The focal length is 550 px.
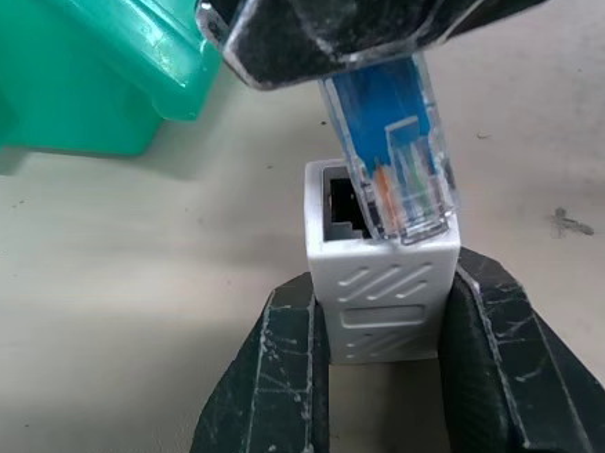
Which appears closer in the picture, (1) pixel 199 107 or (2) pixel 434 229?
(2) pixel 434 229

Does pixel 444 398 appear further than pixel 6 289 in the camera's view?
No

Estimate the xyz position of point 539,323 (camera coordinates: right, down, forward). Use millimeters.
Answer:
(32, 13, 71)

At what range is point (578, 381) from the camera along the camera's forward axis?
2.47 inches

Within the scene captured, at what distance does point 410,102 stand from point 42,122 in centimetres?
9.6

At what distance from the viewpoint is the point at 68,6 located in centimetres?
9.3

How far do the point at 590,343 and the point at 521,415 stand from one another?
0.04 meters

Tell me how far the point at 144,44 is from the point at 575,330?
3.53 inches

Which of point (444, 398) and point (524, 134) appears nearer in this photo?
point (444, 398)

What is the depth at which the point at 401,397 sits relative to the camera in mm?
88

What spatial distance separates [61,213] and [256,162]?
45 millimetres

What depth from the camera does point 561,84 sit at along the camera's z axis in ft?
0.42

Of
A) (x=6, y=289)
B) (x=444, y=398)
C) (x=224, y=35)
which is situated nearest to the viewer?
(x=224, y=35)

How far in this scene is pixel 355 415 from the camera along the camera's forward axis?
0.09 m

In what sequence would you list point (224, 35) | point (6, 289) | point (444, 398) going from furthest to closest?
point (6, 289), point (444, 398), point (224, 35)

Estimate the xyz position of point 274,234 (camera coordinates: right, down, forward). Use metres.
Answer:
(-0.006, 0.002, 0.112)

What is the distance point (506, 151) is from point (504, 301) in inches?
2.06

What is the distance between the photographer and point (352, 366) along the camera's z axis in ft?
0.31

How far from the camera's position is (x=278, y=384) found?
66 millimetres

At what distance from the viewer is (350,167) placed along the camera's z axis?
0.232ft

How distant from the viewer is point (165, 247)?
0.11 m

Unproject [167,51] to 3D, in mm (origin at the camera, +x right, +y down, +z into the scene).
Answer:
(-25, -32, 103)
